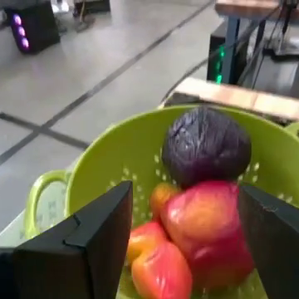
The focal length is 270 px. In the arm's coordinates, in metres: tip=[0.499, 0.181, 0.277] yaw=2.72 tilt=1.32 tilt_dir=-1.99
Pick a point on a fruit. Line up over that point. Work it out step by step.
Fruit: at (203, 207)
Going straight down, the gripper lands at: (183, 261)
Gap right in the picture ≈ 0.011 m
Gap up in the picture ≈ 0.020 m
Picture right, in the arm's axes = (cos(yaw), sin(yaw)) = (cos(2.72), sin(2.72)) = (-0.912, 0.409)
Picture up, in the arm's axes = (-sin(yaw), cos(yaw)) = (-0.409, -0.912)
Move = gap right × picture right + gap up × picture up = 0.011 × (-0.912, 0.409) + 0.020 × (-0.409, -0.912) = (-0.018, -0.014) m
Target = tip + move = (0.499, 0.181) + (-0.018, -0.014) = (0.481, 0.167) m
Distance to move = √((-0.018)² + (-0.014)²) = 0.023 m
Lined up to begin with (within 0.02 m)? 0.023 ≥ 0.02, so no
